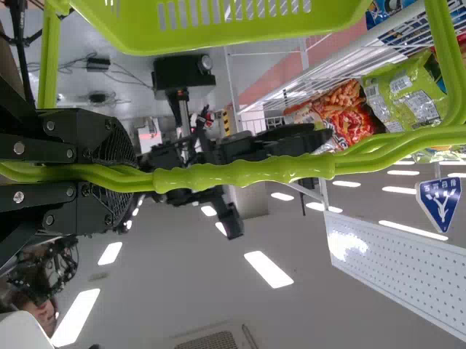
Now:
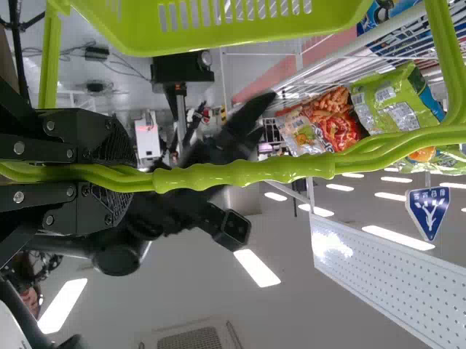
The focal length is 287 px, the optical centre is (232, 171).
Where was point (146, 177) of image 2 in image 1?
moved
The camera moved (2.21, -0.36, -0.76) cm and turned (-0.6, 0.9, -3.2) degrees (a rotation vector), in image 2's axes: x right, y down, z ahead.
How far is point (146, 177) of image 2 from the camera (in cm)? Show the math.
Same point in image 1: it moved, so can't triangulate
Depth by eye: about 14.7 cm
